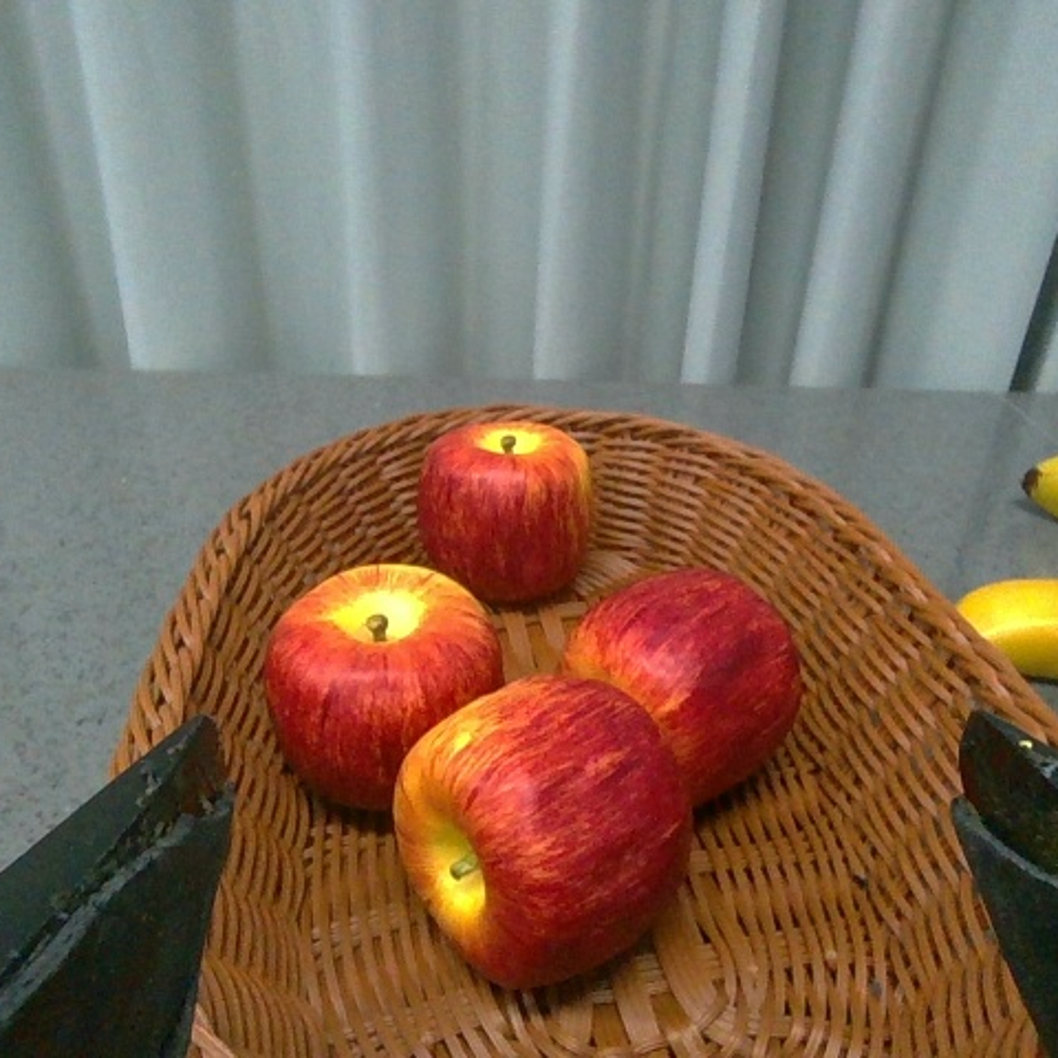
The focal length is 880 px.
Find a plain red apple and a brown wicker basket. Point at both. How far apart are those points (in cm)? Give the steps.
Plain red apple: at (545, 816), depth ≈ 19.2 cm
Brown wicker basket: at (823, 931), depth ≈ 23.5 cm
Gap across the image ≈ 8.9 cm
Depth gap = 23.5 − 19.2 = 4.3 cm
Distance = √(gap across the image² + depth gap²) = √(8.9² + 4.3²) = 9.9 cm
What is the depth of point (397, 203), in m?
0.591
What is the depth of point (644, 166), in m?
0.597
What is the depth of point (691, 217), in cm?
60.0
